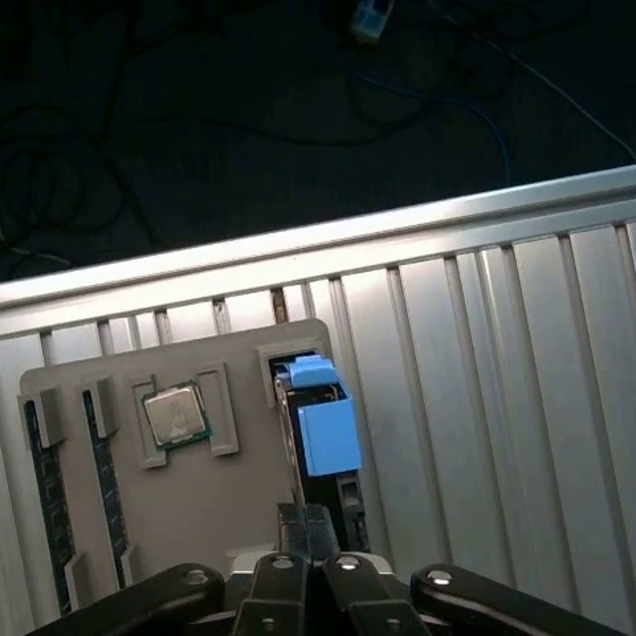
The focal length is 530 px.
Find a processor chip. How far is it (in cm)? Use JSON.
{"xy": [175, 414], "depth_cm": 33.3}
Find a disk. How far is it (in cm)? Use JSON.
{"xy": [325, 439], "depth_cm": 19.3}
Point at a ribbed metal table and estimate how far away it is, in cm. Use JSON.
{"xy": [537, 398], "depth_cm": 35.3}
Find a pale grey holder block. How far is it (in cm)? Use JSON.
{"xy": [207, 489], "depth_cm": 34.4}
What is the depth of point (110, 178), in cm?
118.9
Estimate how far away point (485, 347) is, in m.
0.354
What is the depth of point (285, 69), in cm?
118.1
